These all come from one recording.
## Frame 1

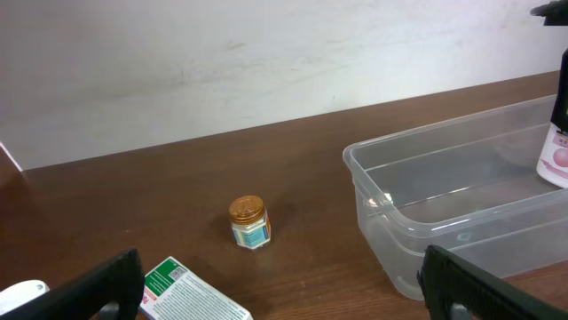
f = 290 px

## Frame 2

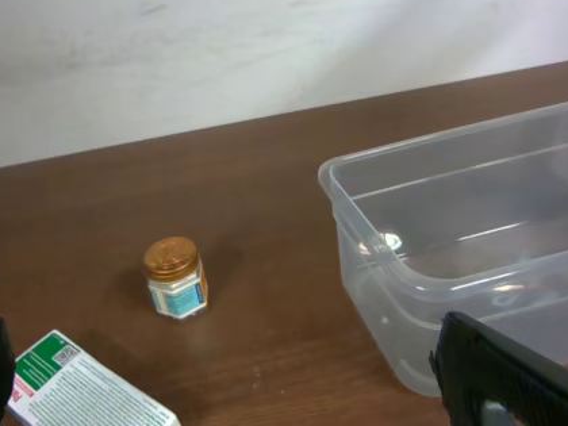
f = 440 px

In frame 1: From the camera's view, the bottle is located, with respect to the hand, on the right.
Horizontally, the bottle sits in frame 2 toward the left.
